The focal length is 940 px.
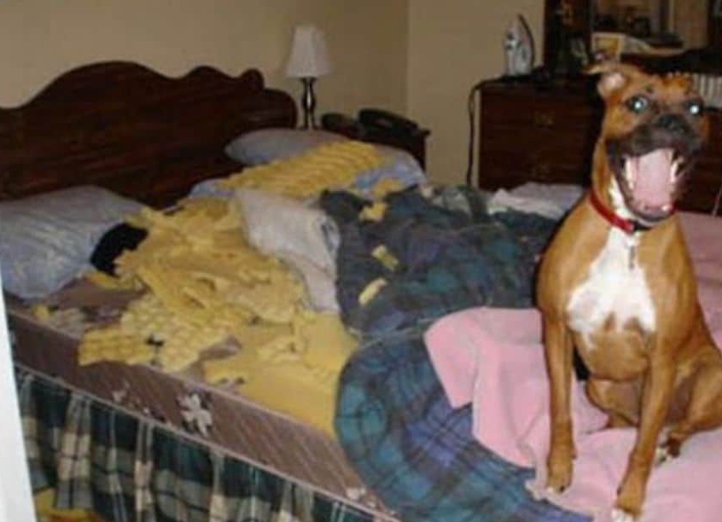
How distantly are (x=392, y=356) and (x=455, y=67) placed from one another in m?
2.87

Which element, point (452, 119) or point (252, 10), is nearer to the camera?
point (252, 10)

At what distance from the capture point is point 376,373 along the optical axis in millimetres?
1786

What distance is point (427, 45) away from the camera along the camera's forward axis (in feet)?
14.8

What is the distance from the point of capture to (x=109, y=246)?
2.58 meters

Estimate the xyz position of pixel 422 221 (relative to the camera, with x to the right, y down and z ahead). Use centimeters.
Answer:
(16, -10, 246)

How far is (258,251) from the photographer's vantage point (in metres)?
2.45

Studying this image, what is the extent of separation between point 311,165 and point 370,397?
134 centimetres

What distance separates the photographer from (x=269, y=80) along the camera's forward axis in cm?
378

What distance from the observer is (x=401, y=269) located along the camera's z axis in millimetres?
2198

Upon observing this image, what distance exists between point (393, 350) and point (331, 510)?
14.9 inches

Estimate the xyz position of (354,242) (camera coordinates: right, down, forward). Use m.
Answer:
(-0.02, -0.04, 2.31)

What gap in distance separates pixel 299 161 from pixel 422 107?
1.72 metres

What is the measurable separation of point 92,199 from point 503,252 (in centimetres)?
123

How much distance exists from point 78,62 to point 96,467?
1.35 meters

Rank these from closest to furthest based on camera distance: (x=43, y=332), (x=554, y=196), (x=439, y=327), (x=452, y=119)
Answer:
(x=439, y=327) < (x=43, y=332) < (x=554, y=196) < (x=452, y=119)

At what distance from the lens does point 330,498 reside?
6.34 ft

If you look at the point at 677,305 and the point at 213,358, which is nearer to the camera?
the point at 677,305

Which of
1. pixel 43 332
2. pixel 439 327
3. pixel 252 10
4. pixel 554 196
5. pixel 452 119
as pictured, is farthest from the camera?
pixel 452 119

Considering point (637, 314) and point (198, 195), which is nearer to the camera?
point (637, 314)

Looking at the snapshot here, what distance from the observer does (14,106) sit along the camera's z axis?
2.90m

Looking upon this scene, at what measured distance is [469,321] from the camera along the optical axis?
1.78 m

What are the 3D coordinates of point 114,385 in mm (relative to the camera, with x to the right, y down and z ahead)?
(-577, 294, 2232)
